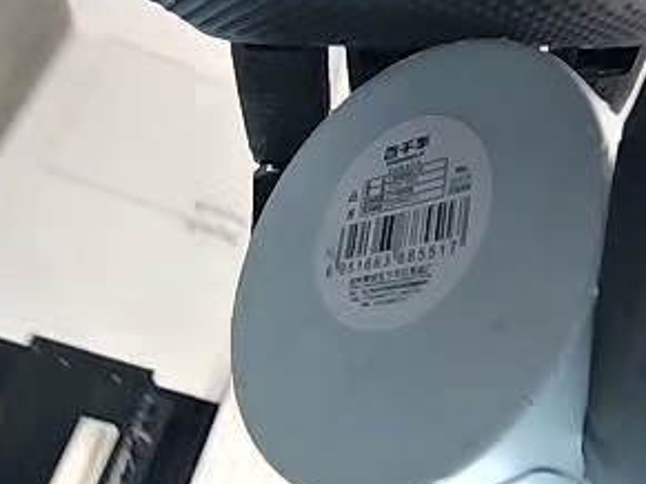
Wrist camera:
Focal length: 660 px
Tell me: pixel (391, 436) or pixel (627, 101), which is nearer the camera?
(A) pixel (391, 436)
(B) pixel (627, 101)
A
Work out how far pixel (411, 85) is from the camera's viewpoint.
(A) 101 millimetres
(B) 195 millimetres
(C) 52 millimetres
A
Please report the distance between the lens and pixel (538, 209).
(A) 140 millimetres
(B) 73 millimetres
B
